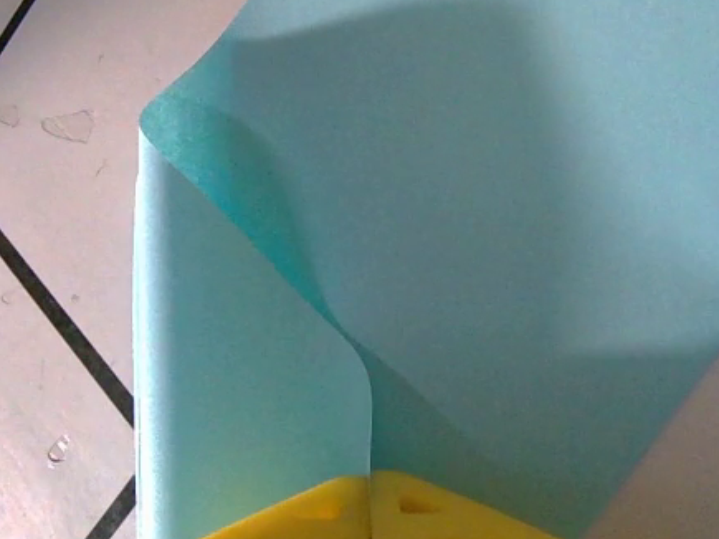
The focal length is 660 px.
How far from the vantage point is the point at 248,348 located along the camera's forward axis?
10.5 centimetres

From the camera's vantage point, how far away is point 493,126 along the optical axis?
0.099 meters

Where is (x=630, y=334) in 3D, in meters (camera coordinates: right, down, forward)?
(0.036, 0.009, 0.087)

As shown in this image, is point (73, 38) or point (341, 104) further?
point (73, 38)

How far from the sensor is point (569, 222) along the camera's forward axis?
9.3 centimetres

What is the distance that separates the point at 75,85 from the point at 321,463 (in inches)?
3.82

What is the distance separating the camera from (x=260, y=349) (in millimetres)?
104

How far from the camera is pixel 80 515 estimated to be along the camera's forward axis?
11.9 cm

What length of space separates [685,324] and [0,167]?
13.9cm

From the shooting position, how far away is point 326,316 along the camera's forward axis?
10.3cm

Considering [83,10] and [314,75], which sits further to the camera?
[83,10]

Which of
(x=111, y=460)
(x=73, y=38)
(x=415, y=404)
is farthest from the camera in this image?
(x=73, y=38)

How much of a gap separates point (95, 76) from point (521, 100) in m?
0.090

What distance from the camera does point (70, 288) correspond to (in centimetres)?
12.9

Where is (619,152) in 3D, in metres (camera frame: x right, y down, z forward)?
(0.036, -0.016, 0.091)

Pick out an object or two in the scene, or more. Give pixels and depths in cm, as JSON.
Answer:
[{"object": "sheet", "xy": [536, 197], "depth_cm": 9.5}]

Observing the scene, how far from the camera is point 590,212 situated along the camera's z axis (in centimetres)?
9.2

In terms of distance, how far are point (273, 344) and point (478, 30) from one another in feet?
0.195
